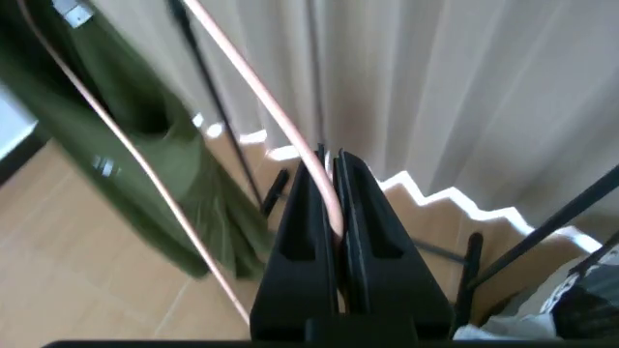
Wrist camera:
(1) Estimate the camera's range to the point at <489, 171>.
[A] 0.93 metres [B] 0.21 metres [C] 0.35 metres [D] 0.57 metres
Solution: A
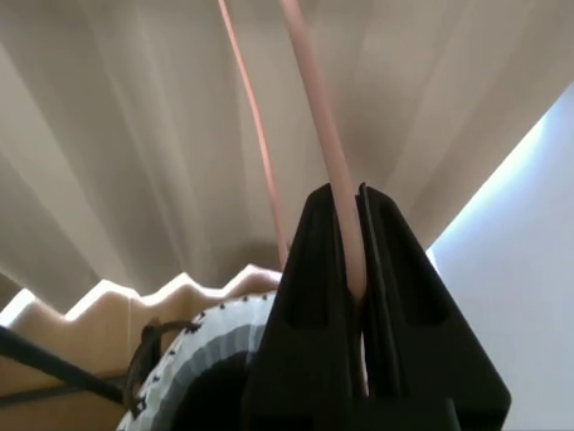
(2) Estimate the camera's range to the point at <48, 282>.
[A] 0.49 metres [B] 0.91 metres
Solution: B
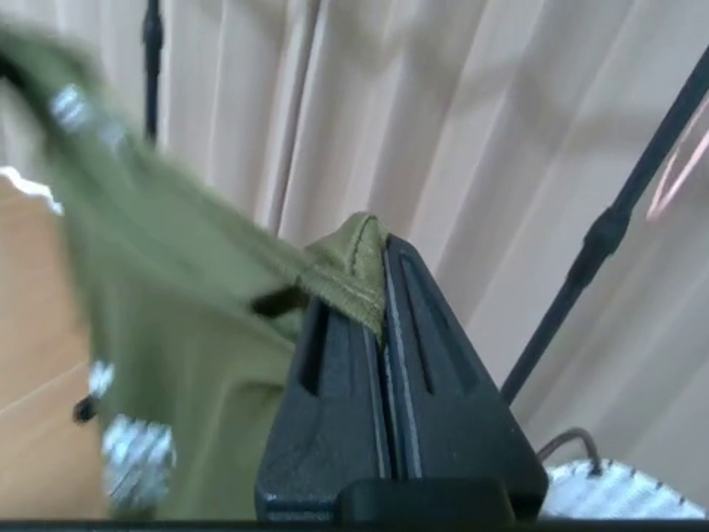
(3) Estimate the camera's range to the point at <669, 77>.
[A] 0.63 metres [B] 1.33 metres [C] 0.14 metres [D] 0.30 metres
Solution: A
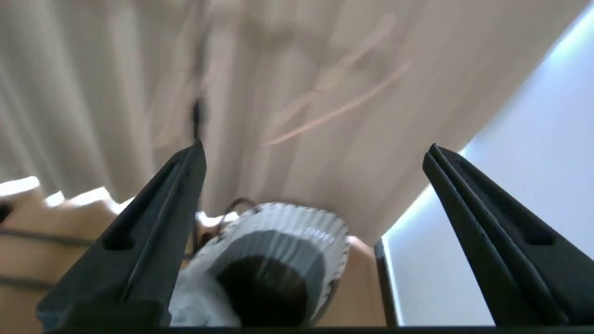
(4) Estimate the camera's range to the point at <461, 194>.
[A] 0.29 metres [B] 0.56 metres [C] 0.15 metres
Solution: C
